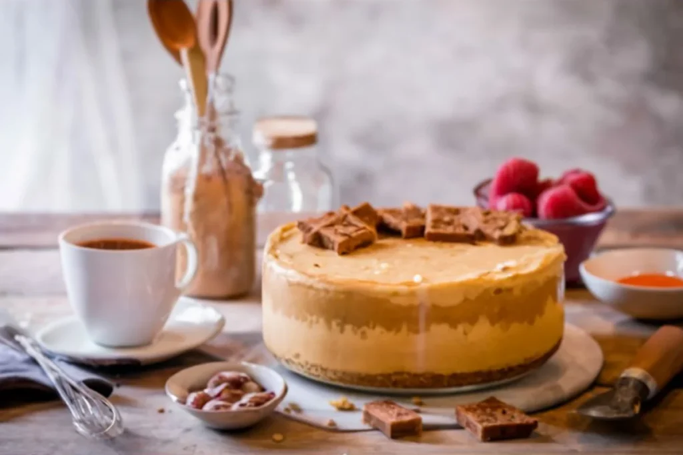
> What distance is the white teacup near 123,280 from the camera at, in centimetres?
About 111.4 cm.
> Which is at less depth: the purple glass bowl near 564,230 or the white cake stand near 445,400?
The white cake stand is in front.
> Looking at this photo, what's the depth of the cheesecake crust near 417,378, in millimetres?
I'd say 1068 mm.
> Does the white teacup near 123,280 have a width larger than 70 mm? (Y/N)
Y
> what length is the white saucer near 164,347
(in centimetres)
I'd put the white saucer near 164,347 at 13.1 cm.
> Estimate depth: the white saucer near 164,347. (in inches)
It's about 44.9 in away.
